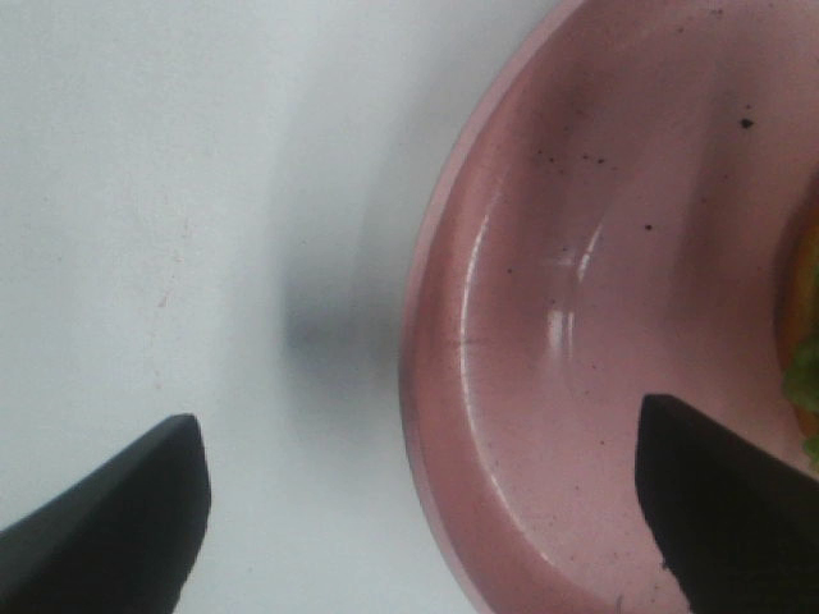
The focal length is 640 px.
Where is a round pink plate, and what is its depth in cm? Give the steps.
Location: (623, 188)
Endpoints: (407, 296), (773, 312)
Size in pixels = √((773 − 407)² + (312 − 296)²) = 366 px
Physical size ≈ 8.7 cm
Depth = focal length × physical size ÷ size in pixels = 640 × 8.7 ÷ 366 = 15.2 cm
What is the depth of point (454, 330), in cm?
14.3
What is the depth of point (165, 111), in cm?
14.1
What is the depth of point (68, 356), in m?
0.150
